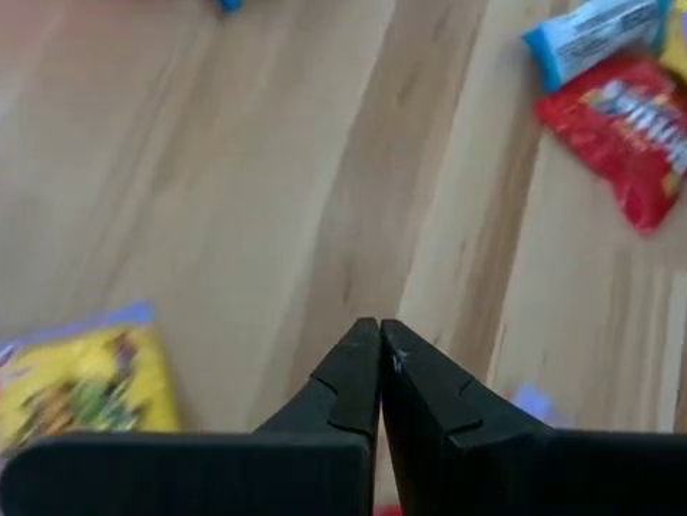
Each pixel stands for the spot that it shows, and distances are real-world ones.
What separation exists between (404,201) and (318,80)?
68 millimetres

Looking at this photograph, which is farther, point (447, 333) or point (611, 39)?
point (611, 39)

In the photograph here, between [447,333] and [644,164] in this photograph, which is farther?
[644,164]

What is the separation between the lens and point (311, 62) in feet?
0.70

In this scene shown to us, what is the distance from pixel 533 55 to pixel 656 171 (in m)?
0.08

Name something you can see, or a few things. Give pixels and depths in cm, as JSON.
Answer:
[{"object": "blue-white bar", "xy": [591, 35], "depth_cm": 22.2}, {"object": "yellow packet", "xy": [88, 392], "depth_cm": 15.8}, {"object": "red packet", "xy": [639, 126], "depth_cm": 21.9}]

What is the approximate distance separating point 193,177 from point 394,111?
95mm

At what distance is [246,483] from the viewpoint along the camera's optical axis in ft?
0.11

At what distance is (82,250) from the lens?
7.02 inches

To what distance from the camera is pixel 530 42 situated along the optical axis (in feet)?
0.74

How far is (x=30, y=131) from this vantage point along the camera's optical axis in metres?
0.19

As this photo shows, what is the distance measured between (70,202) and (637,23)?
272mm

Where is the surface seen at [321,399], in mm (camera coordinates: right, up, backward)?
(-3, -20, -66)

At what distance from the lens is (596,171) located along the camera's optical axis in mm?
225

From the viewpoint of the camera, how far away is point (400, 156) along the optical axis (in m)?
0.21

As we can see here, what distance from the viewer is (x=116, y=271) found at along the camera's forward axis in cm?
17.8

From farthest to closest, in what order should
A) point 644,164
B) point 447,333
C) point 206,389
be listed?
1. point 644,164
2. point 447,333
3. point 206,389

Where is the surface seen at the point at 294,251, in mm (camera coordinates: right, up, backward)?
(-20, 3, -192)
